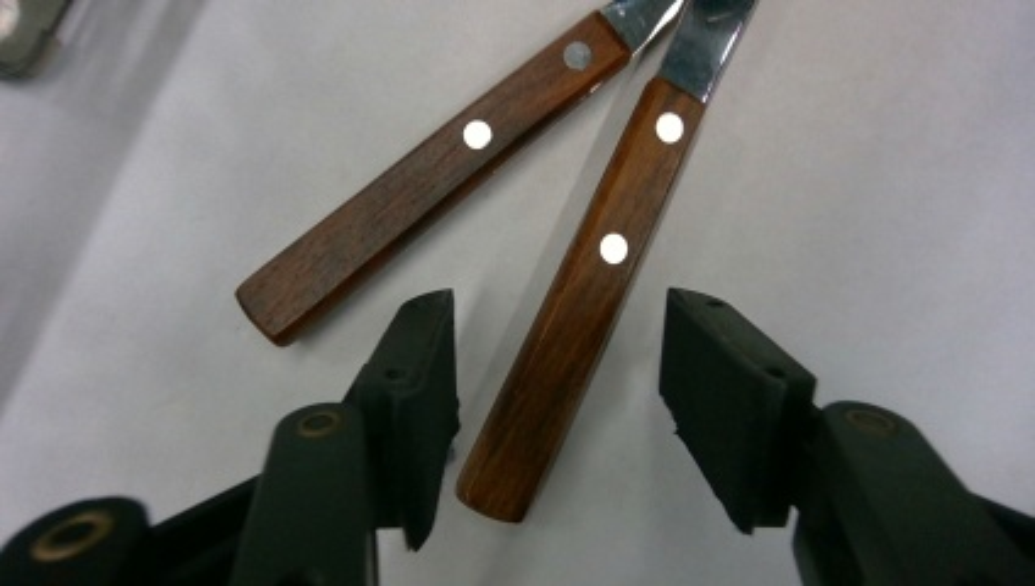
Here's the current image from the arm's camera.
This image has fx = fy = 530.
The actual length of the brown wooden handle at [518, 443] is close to ten centimetres.
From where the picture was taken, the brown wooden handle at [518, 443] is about eleven centimetres away.
